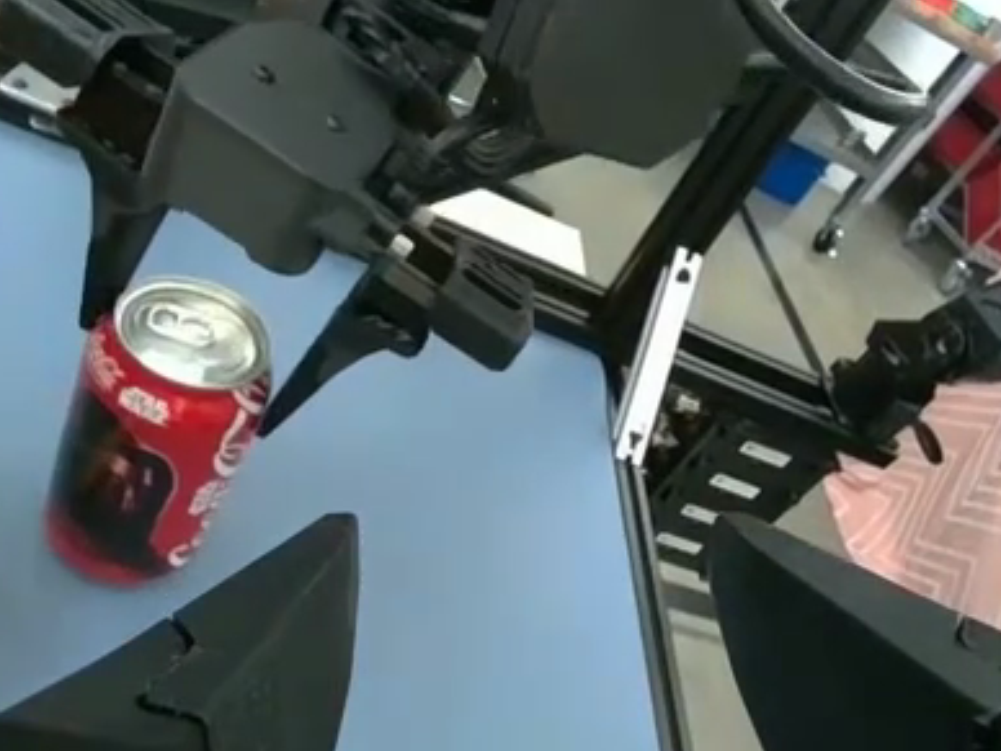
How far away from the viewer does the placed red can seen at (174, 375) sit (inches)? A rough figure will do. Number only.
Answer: 11
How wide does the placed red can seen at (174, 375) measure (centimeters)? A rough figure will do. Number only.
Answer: 6
